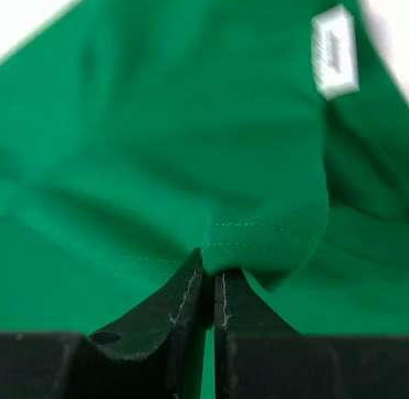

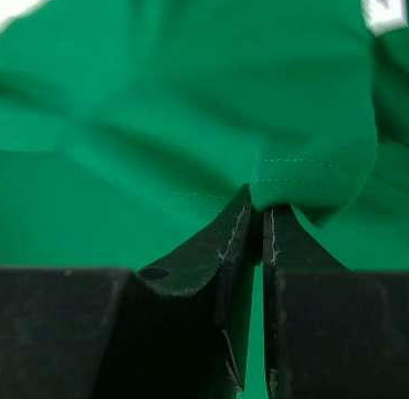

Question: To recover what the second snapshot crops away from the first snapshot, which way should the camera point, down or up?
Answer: Up.

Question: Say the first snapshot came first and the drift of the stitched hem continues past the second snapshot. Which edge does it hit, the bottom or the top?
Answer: The top.

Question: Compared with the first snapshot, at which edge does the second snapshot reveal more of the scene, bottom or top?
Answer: Bottom.

